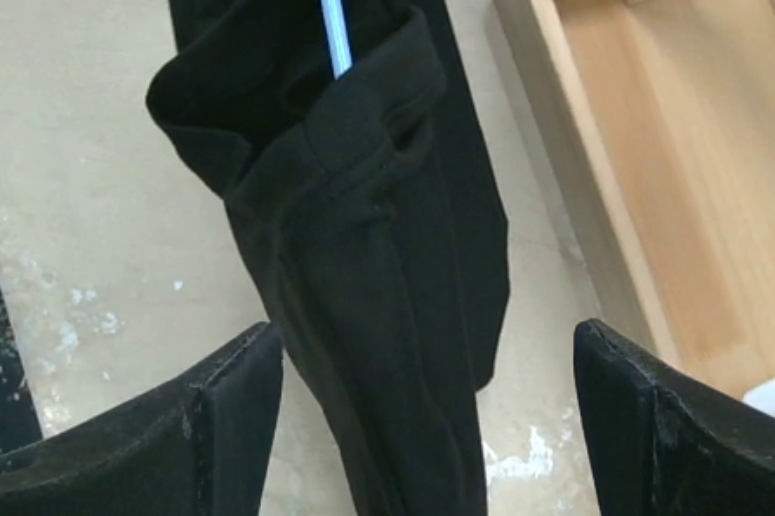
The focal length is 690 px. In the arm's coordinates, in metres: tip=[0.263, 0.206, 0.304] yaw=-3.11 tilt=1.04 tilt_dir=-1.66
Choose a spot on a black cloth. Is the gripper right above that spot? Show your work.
Black cloth: at (353, 179)
Going straight down, the gripper lands at: (419, 331)
Gap right in the picture: about -0.016 m
Gap up in the picture: about 0.032 m
Picture right, in the arm's axes = (cos(yaw), sin(yaw)) = (cos(-3.11), sin(-3.11)) = (-1.000, -0.032)
Picture up, in the arm's axes = (-sin(yaw), cos(yaw)) = (0.032, -1.000)
Move = gap right * picture right + gap up * picture up = -0.016 * (-1.000, -0.032) + 0.032 * (0.032, -1.000) = (0.017, -0.031) m
New position = tip + move = (0.263, 0.206) + (0.017, -0.031) = (0.280, 0.175) m
Length of the move = sqrt(0.017^2 + (-0.031)^2) = 0.035 m
Lined up (within 0.02 m)? 0.035 >= 0.02, so no
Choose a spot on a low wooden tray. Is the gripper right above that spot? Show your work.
Low wooden tray: at (751, 230)
Going straight down, the gripper lands at: (419, 331)
Gap right in the picture: about 0.302 m
Gap up in the picture: about 0.084 m
Picture right, in the arm's axes = (cos(yaw), sin(yaw)) = (cos(-3.11), sin(-3.11)) = (-1.000, -0.032)
Picture up, in the arm's axes = (-sin(yaw), cos(yaw)) = (0.032, -1.000)
Move = gap right * picture right + gap up * picture up = 0.302 * (-1.000, -0.032) + 0.084 * (0.032, -1.000) = (-0.299, -0.094) m
New position = tip + move = (0.263, 0.206) + (-0.299, -0.094) = (-0.036, 0.112) m
Length of the move = sqrt((-0.299)^2 + (-0.094)^2) = 0.313 m
Lined up (within 0.02 m)? 0.313 >= 0.02, so no
